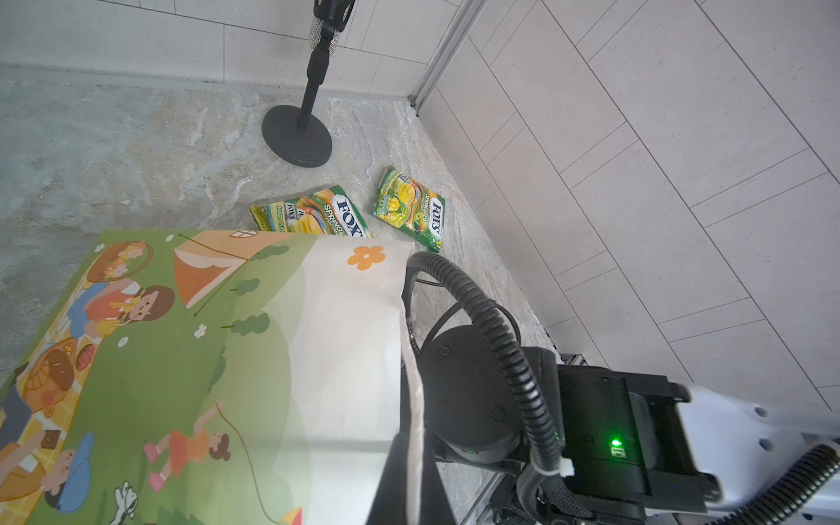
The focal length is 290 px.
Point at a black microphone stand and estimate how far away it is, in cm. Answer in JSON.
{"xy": [295, 135], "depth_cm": 48.7}
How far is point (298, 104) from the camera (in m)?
0.523
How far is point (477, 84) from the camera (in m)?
0.665
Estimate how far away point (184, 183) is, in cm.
37.4
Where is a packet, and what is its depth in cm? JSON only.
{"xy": [409, 206], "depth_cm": 56.3}
